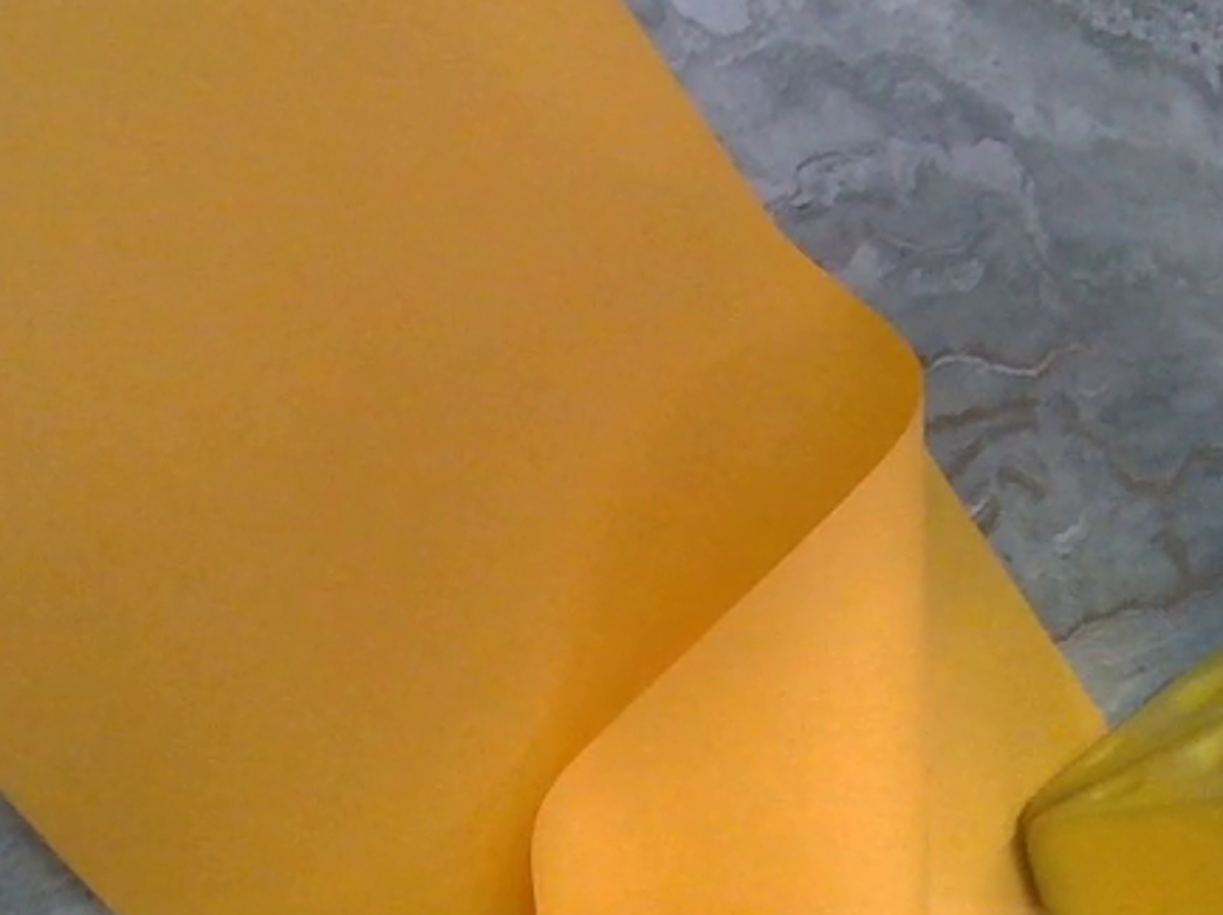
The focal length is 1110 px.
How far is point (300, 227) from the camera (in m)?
0.100
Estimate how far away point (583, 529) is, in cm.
10.9
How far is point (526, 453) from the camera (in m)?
0.107
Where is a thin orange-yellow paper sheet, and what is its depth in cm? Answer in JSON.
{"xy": [249, 337], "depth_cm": 9.7}
